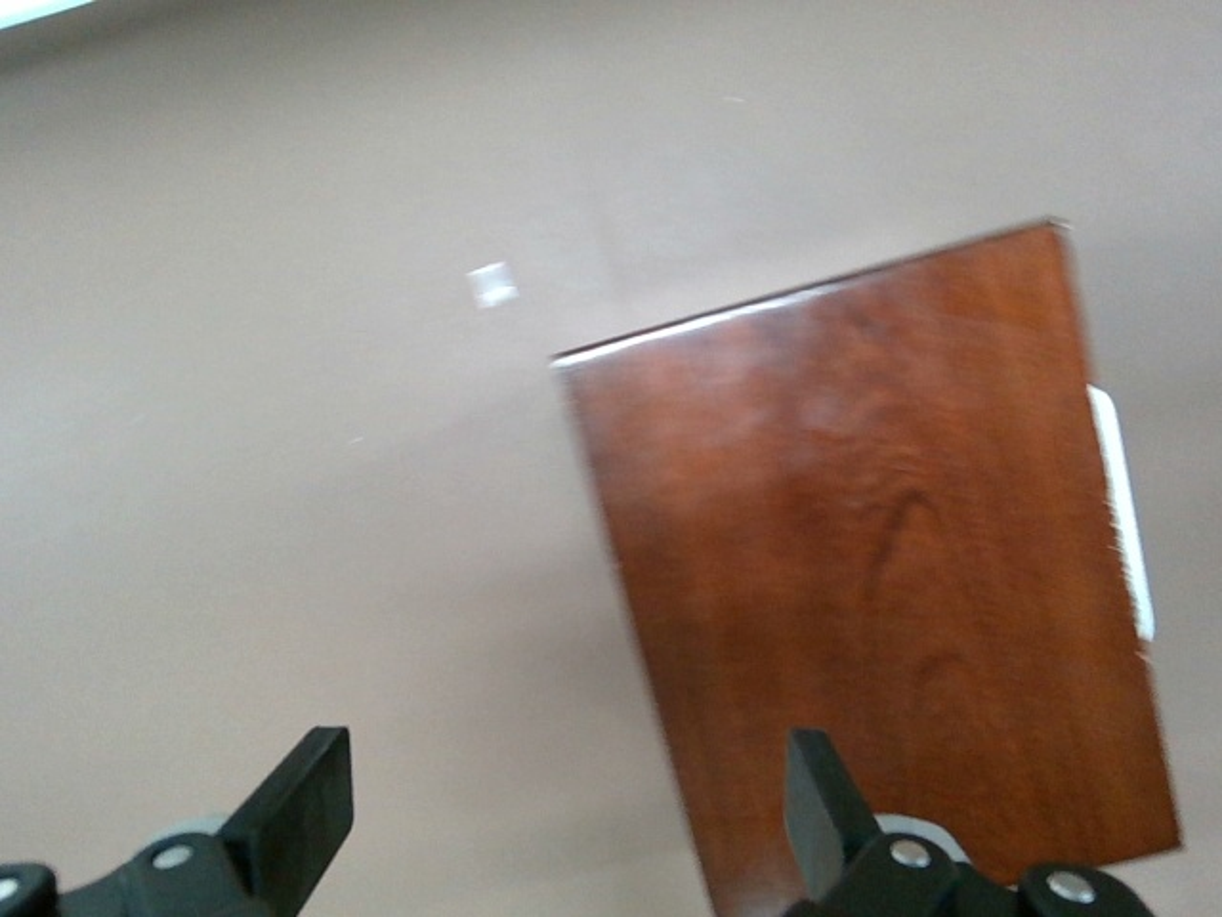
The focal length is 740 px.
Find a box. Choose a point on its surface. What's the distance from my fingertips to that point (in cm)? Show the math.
Where the fingertips would meet: pixel (570, 746), depth ≈ 16.4 cm
Box: pixel (879, 554), depth ≈ 37.8 cm
Ahead = object depth - fingertip depth = 37.8 - 16.4 = 21.4 cm
Right of the fingertips ≈ 14.5 cm
Down from the fingertips ≈ -1.7 cm
Distance = √(ahead² + right² + down²) = √(21.4² + 14.5² + (-1.7)²) = 25.9 cm
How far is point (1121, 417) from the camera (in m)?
0.567
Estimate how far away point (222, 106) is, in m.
0.563
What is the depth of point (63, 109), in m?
0.569
